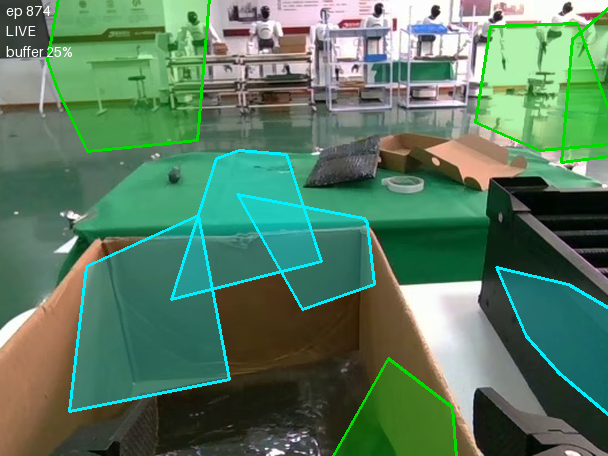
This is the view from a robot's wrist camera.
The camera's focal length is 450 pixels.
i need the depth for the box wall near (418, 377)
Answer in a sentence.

That's 0.26 metres.

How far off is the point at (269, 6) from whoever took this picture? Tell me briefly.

About 6.59 metres from the camera.

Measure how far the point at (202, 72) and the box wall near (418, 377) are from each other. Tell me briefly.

About 6.77 metres.

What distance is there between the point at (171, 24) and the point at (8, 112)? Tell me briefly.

Around 2.85 metres.

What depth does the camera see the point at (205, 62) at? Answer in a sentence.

It's about 6.22 metres away.

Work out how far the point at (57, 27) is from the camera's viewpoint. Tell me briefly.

Estimated at 6.21 metres.

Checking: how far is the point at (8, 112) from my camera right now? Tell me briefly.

Approximately 6.71 metres.

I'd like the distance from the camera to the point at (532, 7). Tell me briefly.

6.75 metres.

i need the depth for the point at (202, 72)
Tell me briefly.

About 6.43 metres.

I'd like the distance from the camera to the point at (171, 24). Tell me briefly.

About 6.38 metres.

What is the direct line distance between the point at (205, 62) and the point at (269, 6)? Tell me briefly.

Roughly 1.37 metres.

